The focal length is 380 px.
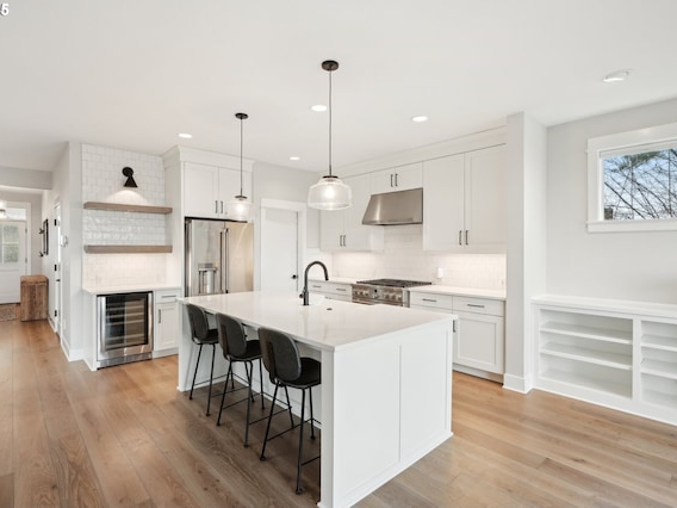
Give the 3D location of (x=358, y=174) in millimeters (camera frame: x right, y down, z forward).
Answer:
(291, -1174, 5607)

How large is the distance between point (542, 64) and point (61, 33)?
3069 millimetres

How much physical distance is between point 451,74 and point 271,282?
384 cm

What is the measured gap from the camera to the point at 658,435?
2.76 metres

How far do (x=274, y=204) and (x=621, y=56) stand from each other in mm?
4276

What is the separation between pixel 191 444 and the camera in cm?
262

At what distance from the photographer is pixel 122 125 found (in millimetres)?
3880

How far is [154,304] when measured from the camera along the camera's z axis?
15.1 feet

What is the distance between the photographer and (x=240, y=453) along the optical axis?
98.7 inches

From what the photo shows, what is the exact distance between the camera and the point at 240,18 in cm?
209

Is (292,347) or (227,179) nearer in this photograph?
(292,347)

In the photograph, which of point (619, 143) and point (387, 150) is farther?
point (387, 150)

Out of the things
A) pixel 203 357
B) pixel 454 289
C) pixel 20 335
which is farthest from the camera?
pixel 20 335

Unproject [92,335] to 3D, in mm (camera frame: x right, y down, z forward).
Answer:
(-2784, 923, 4263)

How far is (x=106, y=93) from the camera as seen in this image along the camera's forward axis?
3.08 meters

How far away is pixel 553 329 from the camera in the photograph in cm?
361

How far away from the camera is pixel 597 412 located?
3162 mm

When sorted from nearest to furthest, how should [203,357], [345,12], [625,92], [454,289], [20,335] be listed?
1. [345,12]
2. [625,92]
3. [203,357]
4. [454,289]
5. [20,335]

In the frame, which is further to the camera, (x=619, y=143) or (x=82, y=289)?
(x=82, y=289)

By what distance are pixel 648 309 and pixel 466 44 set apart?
2.55 meters

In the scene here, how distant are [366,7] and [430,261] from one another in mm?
3535

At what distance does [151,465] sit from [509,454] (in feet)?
7.54

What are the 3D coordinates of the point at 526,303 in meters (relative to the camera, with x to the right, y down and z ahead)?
(1.77, 0.47, 3.57)
